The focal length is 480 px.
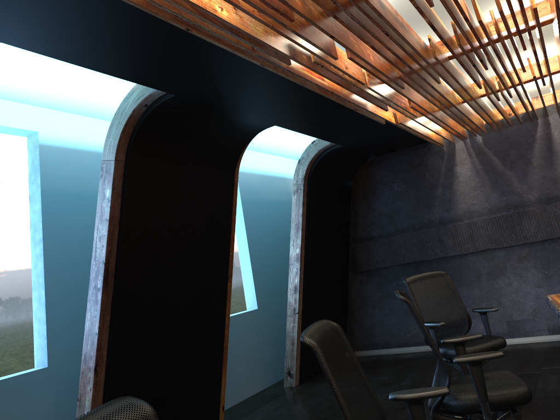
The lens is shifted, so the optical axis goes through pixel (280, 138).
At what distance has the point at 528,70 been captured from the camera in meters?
5.51

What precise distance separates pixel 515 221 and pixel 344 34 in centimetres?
487

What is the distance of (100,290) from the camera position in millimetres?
3956

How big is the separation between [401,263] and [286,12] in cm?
580

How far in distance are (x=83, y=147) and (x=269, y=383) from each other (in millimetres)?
4200

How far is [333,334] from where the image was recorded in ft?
7.60

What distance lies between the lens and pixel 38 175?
4787mm

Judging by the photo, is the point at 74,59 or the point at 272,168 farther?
the point at 272,168

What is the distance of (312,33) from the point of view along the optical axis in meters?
3.24

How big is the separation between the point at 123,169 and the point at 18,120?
1.43 meters

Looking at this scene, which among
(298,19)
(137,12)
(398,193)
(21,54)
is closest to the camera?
(137,12)

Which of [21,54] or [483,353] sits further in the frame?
[21,54]

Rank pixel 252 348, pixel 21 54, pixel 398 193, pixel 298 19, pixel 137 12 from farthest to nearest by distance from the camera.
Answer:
1. pixel 398 193
2. pixel 252 348
3. pixel 21 54
4. pixel 298 19
5. pixel 137 12

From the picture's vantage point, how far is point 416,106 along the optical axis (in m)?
5.27

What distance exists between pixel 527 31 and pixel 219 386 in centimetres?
455

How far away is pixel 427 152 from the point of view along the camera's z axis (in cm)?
763

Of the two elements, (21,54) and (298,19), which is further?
(21,54)

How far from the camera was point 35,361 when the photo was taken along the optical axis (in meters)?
4.40

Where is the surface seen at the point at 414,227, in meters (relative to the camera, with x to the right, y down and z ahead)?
(2.13, 1.42, 7.57)

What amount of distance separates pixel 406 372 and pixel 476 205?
8.47ft

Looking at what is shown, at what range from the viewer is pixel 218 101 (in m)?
4.28

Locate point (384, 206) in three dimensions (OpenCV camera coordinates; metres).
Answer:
(1.71, 1.13, 7.88)

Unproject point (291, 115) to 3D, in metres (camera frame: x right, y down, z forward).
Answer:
(0.12, -0.24, 5.01)
